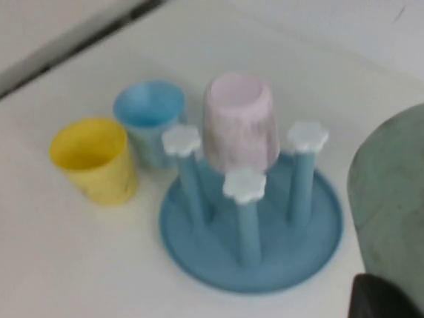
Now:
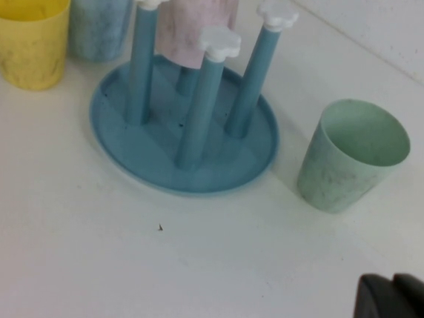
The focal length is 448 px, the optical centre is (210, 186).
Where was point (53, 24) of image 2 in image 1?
[115, 163]
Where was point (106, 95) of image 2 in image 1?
[173, 201]
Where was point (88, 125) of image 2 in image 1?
[160, 234]
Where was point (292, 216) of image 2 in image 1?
hidden
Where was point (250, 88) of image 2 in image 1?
[298, 188]
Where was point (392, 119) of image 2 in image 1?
out of view
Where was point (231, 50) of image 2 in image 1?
[255, 192]
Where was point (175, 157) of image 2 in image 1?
[237, 257]
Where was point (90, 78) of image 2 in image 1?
[159, 183]
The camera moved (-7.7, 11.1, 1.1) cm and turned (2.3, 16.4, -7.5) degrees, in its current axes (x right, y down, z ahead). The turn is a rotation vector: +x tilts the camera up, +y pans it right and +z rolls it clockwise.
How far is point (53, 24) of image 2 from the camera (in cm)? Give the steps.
Match in image 1: (115, 163)
Lens distortion: small
Corrected for the turn = (115, 163) rotated by (-2.3, -16.4, 7.5) degrees = (-28, 157)
Parallax in y = 157 - 24 = 133 px
Pixels from centre = 157 - 186 = -29 px
Depth = (focal length * move down - pixels from centre * move ahead) / parallax = (448 * 11.1 - (-29) * 1.1) / 133 = (4972.8 - (-31.9)) / 133 = 5004.7 / 133 = 37.6 cm
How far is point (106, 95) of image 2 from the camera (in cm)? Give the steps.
Match in image 1: (173, 201)
Lens distortion: small
Corrected for the turn = (173, 201) rotated by (-2.3, -16.4, 7.5) degrees = (34, 207)
Parallax in y = 207 - 95 = 112 px
Pixels from centre = 207 - 186 = 21 px
Depth = (focal length * move down - pixels from centre * move ahead) / parallax = (448 * 11.1 - 21 * 1.1) / 112 = (4972.8 - 23.1) / 112 = 4949.7 / 112 = 44.2 cm
